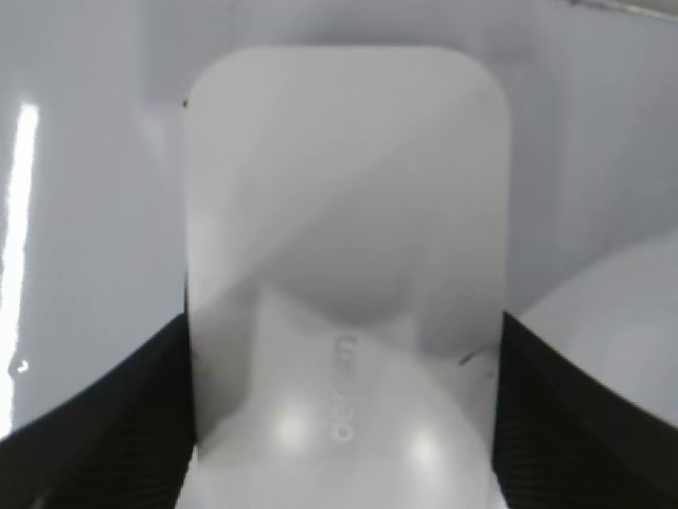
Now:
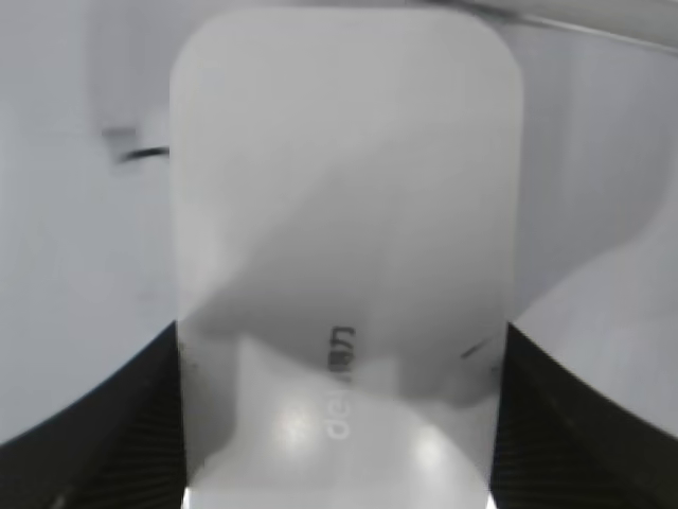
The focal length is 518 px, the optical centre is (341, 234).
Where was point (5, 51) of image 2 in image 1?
out of view
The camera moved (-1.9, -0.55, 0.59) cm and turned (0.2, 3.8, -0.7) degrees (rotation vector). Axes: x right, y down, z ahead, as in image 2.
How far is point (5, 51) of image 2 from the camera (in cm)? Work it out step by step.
Same point in image 1: out of view, so can't triangulate
Depth: about 11.1 cm
